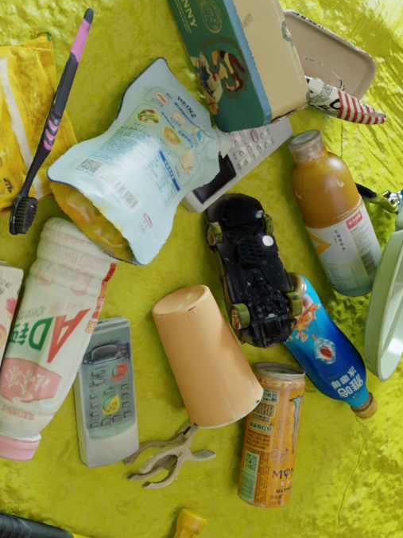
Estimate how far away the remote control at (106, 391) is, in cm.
67.0
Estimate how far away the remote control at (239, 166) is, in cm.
71.9
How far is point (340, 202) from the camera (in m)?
0.755
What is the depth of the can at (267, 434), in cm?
78.3
